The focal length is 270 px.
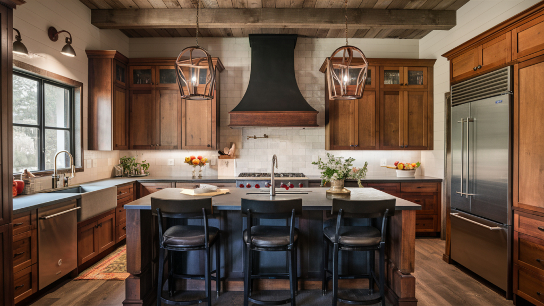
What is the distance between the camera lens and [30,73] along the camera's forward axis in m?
3.09

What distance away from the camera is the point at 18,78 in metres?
2.97

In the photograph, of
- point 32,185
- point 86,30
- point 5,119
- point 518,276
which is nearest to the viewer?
point 5,119

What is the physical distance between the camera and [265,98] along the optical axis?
4.48 metres

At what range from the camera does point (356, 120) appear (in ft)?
15.2

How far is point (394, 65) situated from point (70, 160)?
4990mm

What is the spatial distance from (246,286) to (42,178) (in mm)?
2745

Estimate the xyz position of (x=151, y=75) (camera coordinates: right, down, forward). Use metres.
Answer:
(-2.01, -1.29, 4.59)

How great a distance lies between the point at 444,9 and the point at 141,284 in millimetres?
5137

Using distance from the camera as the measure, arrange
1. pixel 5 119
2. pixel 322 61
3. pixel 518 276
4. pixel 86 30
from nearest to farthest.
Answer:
pixel 5 119 < pixel 518 276 < pixel 86 30 < pixel 322 61

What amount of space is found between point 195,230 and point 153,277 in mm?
730

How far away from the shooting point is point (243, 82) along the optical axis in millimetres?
4977

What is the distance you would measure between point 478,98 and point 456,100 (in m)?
0.34

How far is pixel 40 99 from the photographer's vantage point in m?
3.29

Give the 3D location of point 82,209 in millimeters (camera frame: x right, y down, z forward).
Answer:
(-1987, 588, 2881)

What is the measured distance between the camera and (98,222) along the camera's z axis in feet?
10.7

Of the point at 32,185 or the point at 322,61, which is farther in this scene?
the point at 322,61

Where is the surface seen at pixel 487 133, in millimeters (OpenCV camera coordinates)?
(2148, -199, 2738)

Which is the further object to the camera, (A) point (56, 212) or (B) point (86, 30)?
(B) point (86, 30)

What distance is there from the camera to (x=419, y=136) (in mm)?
4641

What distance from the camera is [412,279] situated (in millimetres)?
2289

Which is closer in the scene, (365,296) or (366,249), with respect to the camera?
(366,249)

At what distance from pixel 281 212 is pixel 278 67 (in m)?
3.22
